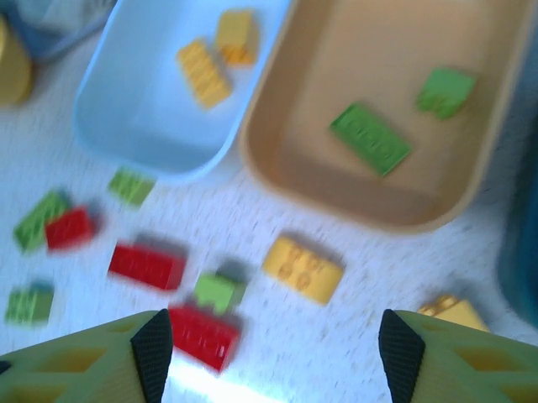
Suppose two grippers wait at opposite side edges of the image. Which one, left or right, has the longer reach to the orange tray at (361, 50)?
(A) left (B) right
(A) left
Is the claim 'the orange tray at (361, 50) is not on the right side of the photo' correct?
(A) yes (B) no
(B) no
